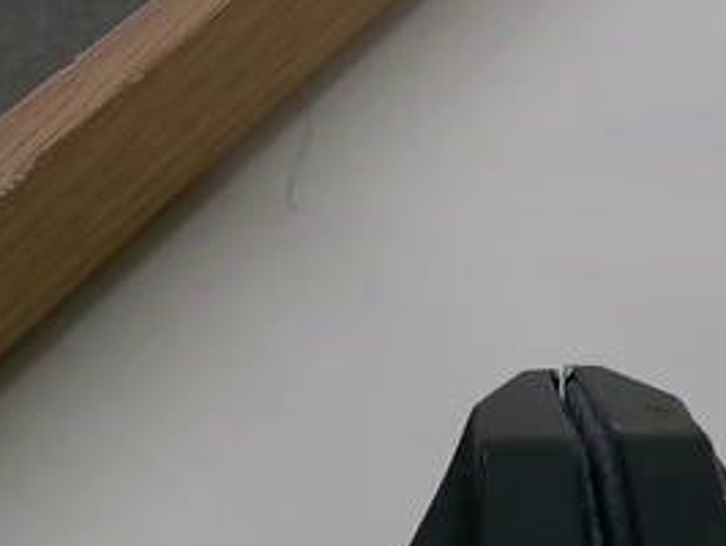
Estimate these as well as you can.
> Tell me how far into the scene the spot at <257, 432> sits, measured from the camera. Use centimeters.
About 13.2 cm.
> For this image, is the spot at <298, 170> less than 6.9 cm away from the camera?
No.
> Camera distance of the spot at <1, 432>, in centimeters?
About 13.6 cm.
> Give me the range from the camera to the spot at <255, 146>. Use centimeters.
About 16.3 cm.
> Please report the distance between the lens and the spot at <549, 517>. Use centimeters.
About 6.8 cm.
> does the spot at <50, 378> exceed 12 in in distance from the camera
No.
